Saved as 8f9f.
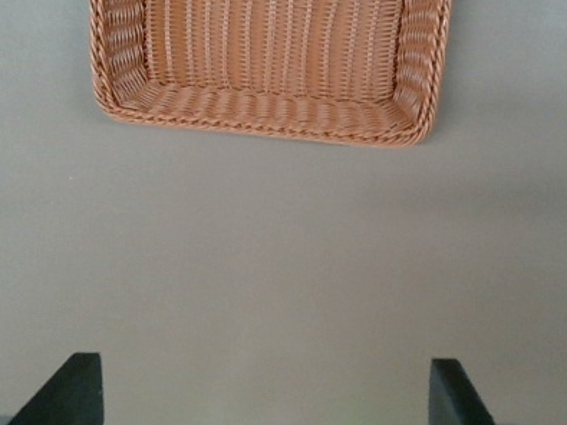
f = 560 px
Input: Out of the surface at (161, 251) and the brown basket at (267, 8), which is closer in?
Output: brown basket at (267, 8)
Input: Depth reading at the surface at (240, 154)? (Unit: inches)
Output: 24.8
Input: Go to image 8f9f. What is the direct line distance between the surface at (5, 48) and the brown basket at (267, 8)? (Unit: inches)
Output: 11.6
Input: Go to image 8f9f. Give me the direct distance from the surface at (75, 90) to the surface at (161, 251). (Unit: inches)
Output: 8.3
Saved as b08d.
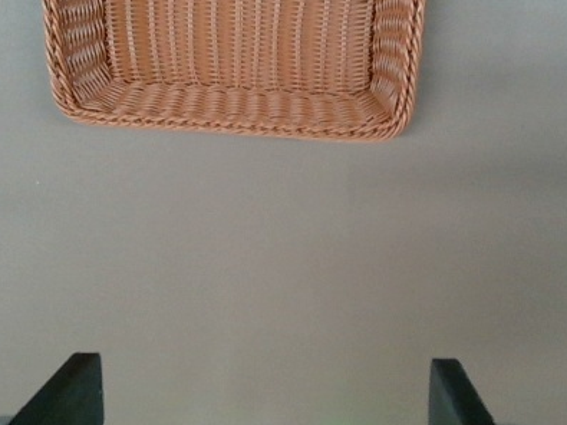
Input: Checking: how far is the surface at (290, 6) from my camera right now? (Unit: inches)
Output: 21.4
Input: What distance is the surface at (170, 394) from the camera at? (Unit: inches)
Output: 28.0
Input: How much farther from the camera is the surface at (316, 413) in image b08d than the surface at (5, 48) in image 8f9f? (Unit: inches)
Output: 3.9
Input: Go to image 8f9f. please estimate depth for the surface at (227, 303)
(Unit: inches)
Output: 27.1
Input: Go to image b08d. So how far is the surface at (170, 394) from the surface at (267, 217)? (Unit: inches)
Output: 10.5
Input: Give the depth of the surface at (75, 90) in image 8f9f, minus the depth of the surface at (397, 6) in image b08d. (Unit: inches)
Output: 4.6
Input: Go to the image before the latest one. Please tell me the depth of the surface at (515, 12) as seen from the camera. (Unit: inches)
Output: 22.0
